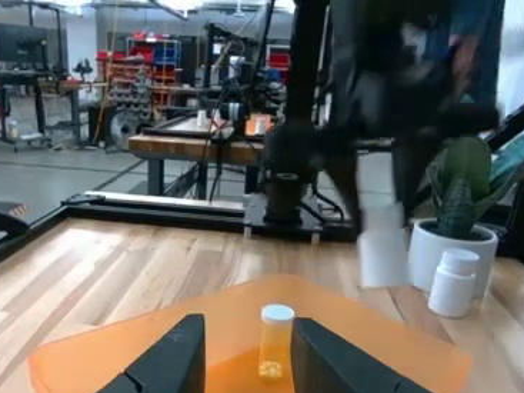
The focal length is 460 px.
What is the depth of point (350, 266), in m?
0.654
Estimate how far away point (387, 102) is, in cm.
33.1
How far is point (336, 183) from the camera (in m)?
0.384
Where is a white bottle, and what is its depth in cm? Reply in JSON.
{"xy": [454, 277], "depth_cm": 51.4}
